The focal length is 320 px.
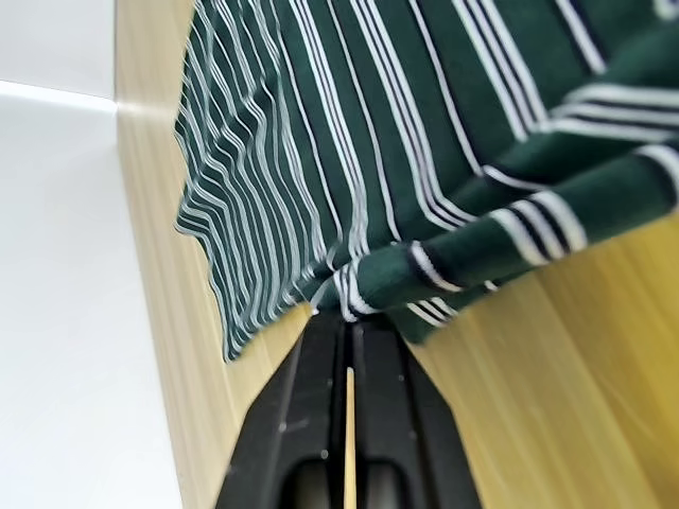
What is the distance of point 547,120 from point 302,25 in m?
0.15

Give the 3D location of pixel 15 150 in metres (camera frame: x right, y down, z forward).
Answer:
(-0.711, -0.276, 0.682)

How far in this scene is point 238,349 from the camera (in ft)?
0.99

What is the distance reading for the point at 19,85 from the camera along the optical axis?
0.71m

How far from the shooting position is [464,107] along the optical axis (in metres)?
0.10

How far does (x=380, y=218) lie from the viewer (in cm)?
12.5

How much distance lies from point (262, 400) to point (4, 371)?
77.9 cm

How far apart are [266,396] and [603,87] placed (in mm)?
95

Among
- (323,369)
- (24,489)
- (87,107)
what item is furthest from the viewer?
(87,107)

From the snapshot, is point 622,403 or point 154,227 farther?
point 154,227

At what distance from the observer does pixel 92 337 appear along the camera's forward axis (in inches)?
25.47

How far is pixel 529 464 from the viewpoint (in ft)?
0.34

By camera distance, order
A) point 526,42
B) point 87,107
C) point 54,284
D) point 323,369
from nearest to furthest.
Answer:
1. point 323,369
2. point 526,42
3. point 54,284
4. point 87,107

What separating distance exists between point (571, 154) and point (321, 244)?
0.362 feet

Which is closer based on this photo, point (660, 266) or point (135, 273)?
point (660, 266)

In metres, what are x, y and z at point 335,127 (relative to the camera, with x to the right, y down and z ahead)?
(-0.004, -0.071, 0.153)

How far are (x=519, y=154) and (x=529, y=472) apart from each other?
97 millimetres

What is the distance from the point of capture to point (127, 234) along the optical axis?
0.75m

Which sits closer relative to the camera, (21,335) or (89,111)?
(21,335)

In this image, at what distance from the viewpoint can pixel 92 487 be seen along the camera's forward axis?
0.57 meters

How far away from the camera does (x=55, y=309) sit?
0.63 metres

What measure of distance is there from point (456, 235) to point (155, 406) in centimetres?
77.2

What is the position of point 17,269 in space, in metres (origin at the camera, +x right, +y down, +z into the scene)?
(-0.635, -0.014, 0.618)
